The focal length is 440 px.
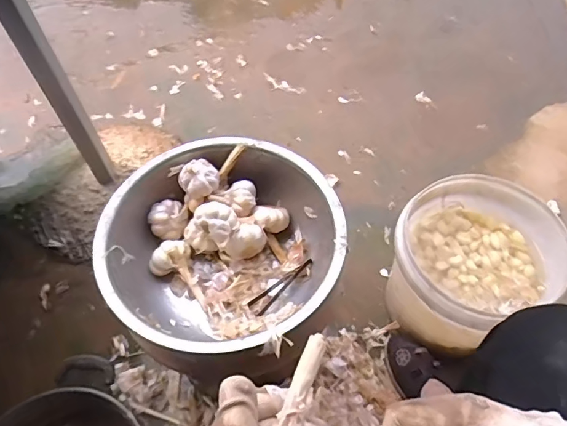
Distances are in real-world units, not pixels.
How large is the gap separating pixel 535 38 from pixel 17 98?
1429 mm

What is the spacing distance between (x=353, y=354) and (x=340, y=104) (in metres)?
0.67

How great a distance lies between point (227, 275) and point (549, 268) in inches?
20.68

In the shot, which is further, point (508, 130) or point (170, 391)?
point (508, 130)

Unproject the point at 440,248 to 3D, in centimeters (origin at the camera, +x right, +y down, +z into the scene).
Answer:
(27.8, 6.3, 78.9)

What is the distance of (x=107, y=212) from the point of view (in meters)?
0.58

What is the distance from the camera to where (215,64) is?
1.31 m

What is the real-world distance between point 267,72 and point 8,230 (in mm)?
782

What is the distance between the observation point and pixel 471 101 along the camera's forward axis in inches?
45.08

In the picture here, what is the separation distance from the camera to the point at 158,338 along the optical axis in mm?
484

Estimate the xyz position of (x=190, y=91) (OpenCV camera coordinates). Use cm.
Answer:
(-26.2, -34.1, 125.0)

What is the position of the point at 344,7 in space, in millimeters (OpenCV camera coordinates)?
(189, -640, 1387)

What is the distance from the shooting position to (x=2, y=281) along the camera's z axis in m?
0.95

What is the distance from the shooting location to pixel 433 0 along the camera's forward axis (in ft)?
4.64

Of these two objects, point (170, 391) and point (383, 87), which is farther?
point (383, 87)

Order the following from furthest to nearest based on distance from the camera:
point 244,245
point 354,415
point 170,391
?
point 170,391 > point 354,415 > point 244,245

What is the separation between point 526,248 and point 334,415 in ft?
1.43

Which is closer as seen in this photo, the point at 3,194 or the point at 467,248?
the point at 467,248

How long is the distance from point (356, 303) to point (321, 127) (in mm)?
487

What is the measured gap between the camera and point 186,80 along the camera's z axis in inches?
50.02

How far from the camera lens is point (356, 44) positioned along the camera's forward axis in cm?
136.4

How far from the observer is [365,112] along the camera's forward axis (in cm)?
118.1

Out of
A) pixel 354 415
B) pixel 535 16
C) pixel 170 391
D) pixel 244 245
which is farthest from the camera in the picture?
pixel 535 16
